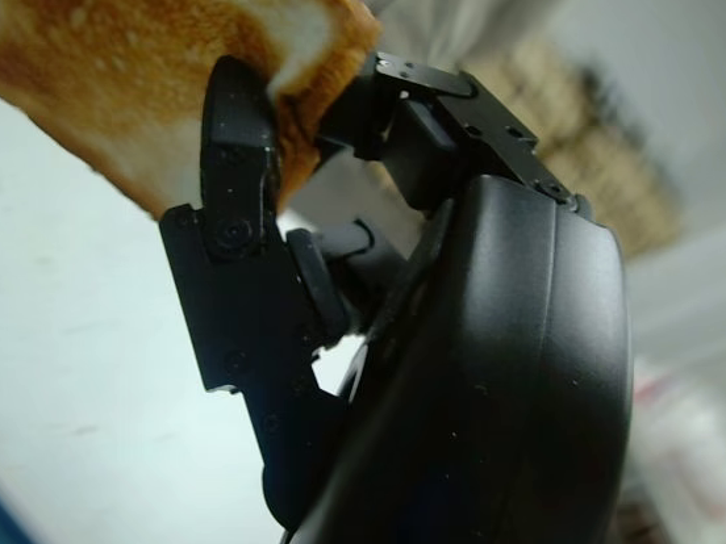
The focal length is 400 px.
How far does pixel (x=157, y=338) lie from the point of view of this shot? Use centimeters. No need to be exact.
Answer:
31 cm.
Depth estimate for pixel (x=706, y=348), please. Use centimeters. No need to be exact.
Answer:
348 cm.
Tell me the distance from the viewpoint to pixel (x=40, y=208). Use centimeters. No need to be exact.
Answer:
29 cm.
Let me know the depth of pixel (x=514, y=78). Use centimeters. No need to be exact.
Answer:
298 cm.
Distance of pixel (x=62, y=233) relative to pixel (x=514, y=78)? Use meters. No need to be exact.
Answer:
3.33 m.
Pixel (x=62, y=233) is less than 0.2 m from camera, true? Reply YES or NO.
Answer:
NO.
